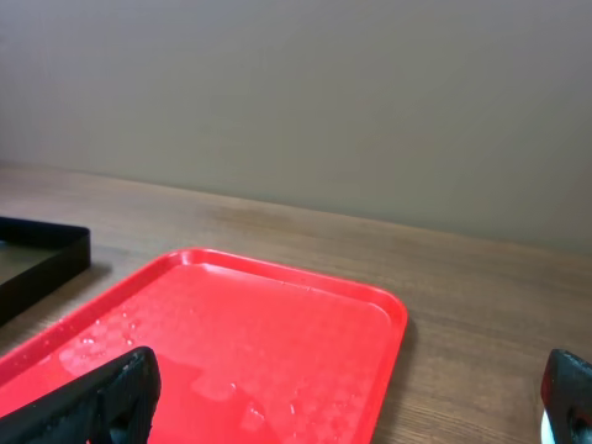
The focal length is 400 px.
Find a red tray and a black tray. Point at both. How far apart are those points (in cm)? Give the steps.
Red tray: at (274, 337), depth ≈ 37.8 cm
Black tray: at (19, 241), depth ≈ 49.1 cm
Difference in the image plane ≈ 34.9 cm
Depth difference = 49.1 - 37.8 = 11.3 cm
Distance = sqrt(difference in the image plane^2 + depth difference^2) = sqrt(34.9^2 + 11.3^2) = 36.7 cm
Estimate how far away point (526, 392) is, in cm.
33.4
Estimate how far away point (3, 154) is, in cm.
82.1
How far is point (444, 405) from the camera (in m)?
0.319
